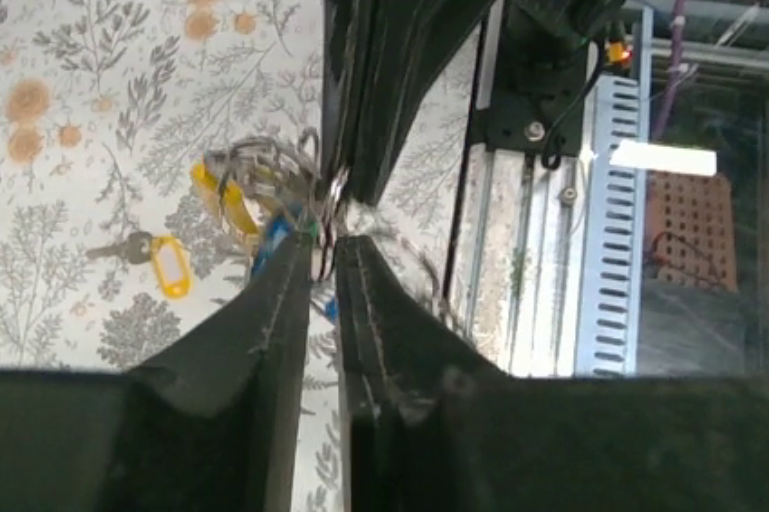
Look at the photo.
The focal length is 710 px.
- Does the end effector have to travel left to line up with the yellow tag at pixel (172, 268)?
- Yes
- What is the depth gap between the gripper fingertips and the yellow tag at pixel (172, 268), along the approach direction only, in inches?
- 7.6 inches along the approach axis.
